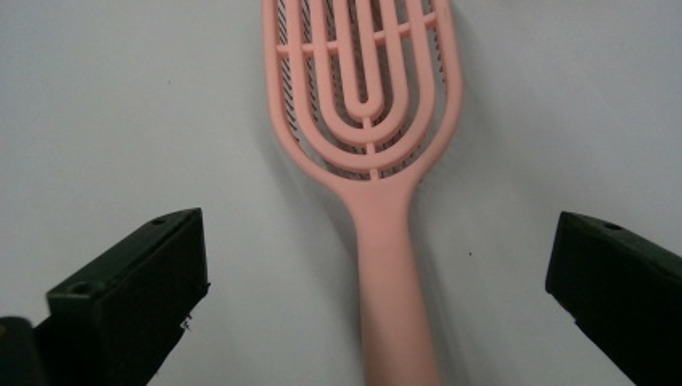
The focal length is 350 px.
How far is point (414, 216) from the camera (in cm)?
15.7
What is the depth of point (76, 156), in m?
0.172
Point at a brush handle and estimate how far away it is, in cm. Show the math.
Location: (401, 364)
Edge pixels: (361, 302), (422, 297)
Size in the image = √((422 − 361)² + (302 − 297)²) = 61 px
Physical size ≈ 2.1 cm
Distance = focal length × physical size / size in the image = 350 × 2.1 / 61 = 12.0 cm
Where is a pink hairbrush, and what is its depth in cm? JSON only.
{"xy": [359, 95], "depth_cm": 13.8}
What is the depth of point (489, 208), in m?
0.155
